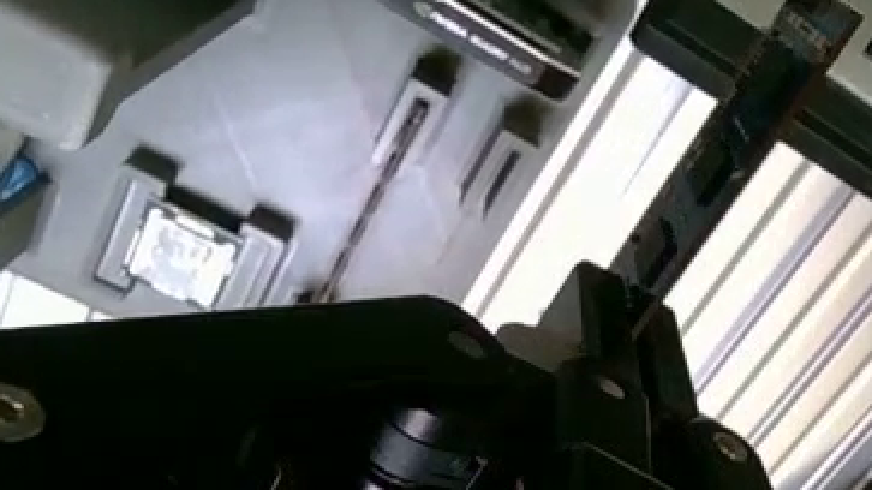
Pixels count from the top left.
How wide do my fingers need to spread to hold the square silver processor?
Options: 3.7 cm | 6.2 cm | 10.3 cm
3.7 cm
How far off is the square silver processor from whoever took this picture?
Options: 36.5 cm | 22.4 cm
36.5 cm
